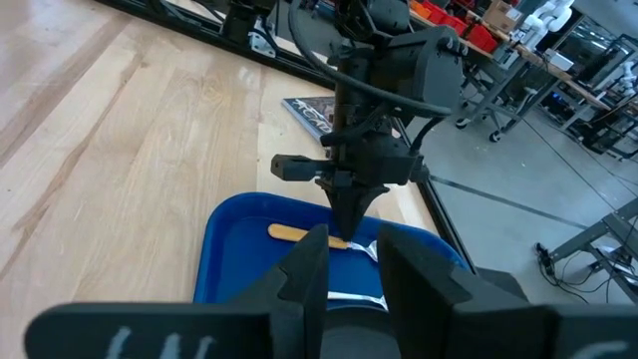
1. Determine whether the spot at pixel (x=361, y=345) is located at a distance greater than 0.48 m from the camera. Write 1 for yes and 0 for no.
0
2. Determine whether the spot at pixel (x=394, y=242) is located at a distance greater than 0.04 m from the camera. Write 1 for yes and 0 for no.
1
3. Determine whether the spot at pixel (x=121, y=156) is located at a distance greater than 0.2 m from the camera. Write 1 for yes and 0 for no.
1
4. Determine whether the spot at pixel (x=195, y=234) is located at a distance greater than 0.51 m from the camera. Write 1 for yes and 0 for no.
0
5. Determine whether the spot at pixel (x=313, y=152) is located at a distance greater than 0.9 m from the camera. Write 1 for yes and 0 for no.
0
